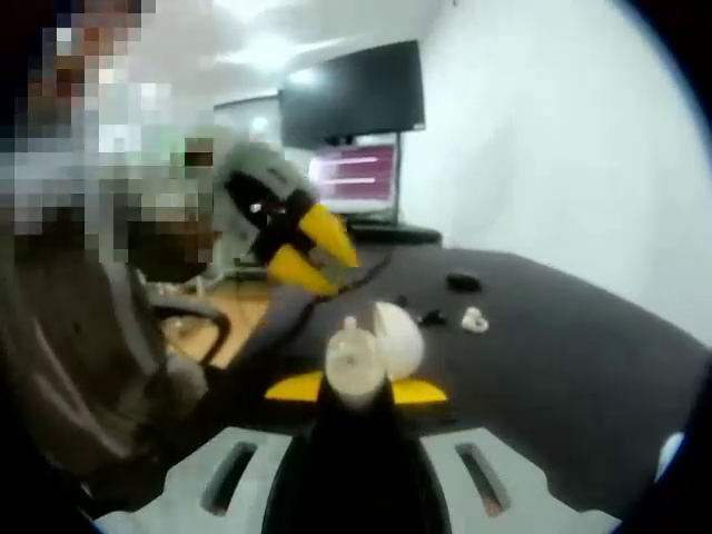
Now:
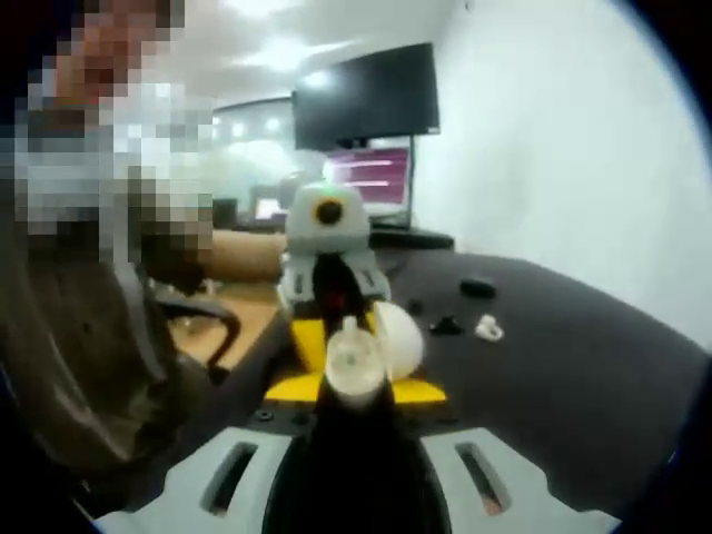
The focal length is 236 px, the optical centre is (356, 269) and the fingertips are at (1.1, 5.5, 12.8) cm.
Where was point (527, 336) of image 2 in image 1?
[517, 329]
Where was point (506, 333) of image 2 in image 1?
[492, 325]
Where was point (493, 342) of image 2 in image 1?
[479, 333]
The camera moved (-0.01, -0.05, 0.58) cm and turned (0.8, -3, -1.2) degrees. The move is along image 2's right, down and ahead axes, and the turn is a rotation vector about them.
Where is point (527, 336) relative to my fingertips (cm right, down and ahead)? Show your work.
In image 1: (517, 329)
Lens distortion: too large to triangulate
Depth by eye ≈ 19.1 cm
Right of the camera ≈ 17.8 cm
Down from the camera ≈ 7.0 cm
From the fingertips = (right, down, depth) − fingertips = (17.8, 7.0, 19.1) − (1.1, 5.5, 12.8) = (16.7, 1.5, 6.3) cm
Between the fingers? no
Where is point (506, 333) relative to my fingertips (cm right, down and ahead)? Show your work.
In image 1: (492, 325)
Lens distortion: too large to triangulate
Depth by eye ≈ 20.2 cm
Right of the camera ≈ 15.5 cm
Down from the camera ≈ 6.7 cm
From the fingertips = (right, down, depth) − fingertips = (15.5, 6.7, 20.2) − (1.1, 5.5, 12.8) = (14.4, 1.2, 7.4) cm
Between the fingers? no
